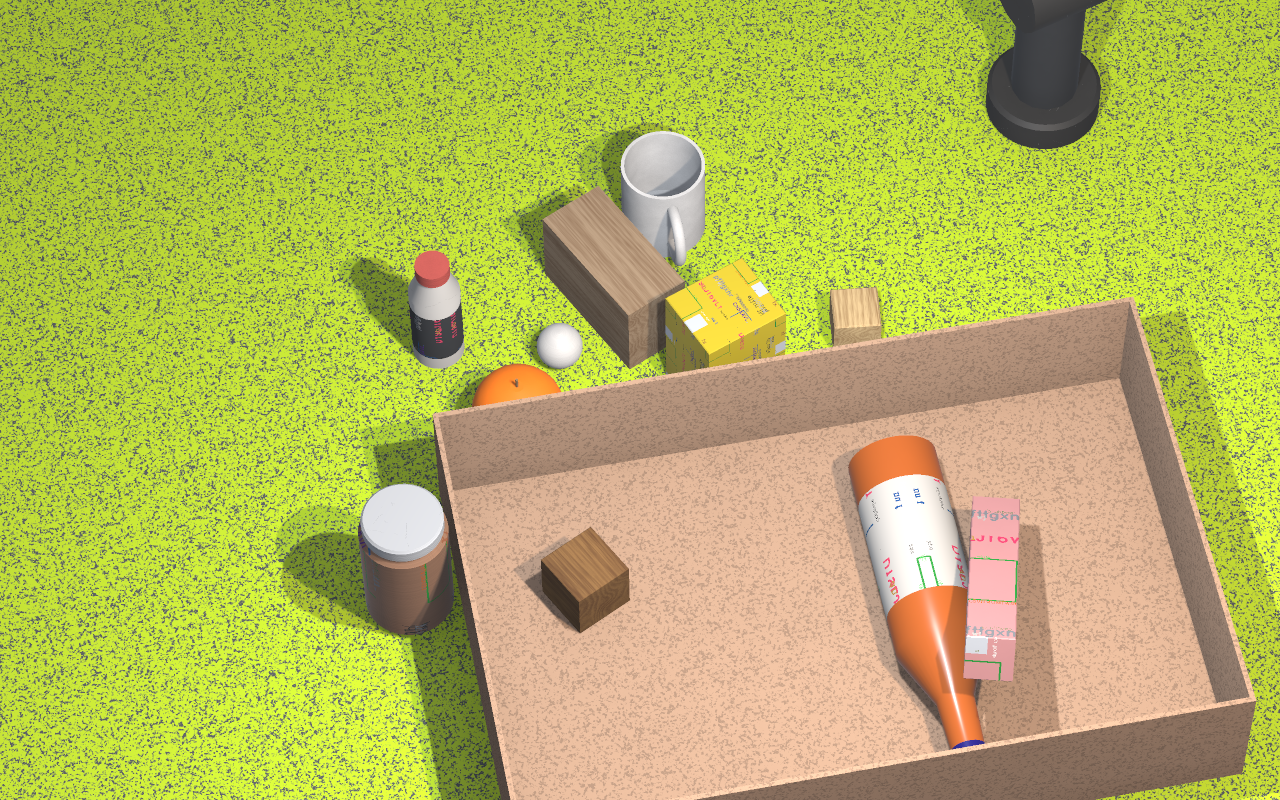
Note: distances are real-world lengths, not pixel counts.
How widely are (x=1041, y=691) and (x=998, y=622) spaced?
0.146 metres

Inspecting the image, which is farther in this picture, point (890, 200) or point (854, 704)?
point (890, 200)

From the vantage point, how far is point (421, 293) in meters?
4.048

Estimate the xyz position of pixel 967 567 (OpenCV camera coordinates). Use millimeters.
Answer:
(272, 139, 3953)

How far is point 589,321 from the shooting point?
4.148 meters

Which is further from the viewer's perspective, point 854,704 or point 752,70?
point 752,70

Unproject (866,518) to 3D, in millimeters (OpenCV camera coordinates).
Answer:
(189, 99, 3975)

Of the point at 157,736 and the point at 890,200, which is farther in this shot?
the point at 890,200

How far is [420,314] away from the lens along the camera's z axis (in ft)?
13.334

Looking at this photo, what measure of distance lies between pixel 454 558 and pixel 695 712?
0.804 feet

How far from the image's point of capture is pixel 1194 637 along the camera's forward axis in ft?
13.017

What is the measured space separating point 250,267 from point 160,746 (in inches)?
19.07

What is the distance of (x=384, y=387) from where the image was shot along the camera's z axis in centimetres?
411.8

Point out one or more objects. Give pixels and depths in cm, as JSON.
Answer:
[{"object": "cube", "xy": [854, 315], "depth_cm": 410.4}, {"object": "ball", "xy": [559, 345], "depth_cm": 409.6}]

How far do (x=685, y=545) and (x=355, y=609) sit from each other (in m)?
0.284

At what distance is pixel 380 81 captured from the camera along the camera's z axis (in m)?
4.301

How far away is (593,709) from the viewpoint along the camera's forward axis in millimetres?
3936

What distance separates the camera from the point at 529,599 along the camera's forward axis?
13.108ft
